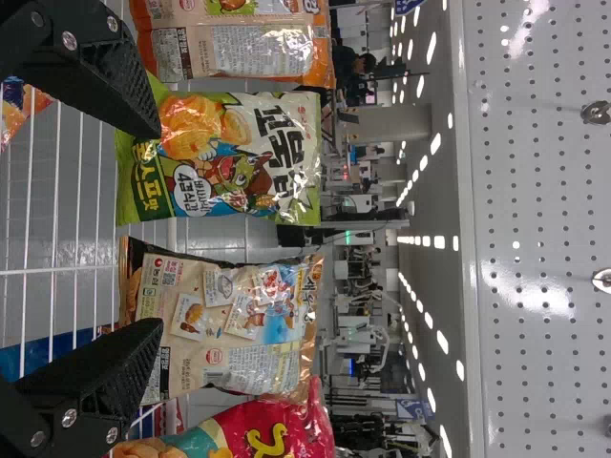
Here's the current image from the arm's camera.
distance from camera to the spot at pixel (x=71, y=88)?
About 11.8 centimeters
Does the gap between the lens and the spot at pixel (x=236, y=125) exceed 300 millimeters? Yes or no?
Yes
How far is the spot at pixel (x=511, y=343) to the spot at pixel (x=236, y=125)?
About 37.1 centimeters
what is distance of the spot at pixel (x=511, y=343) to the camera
About 39.2 centimeters
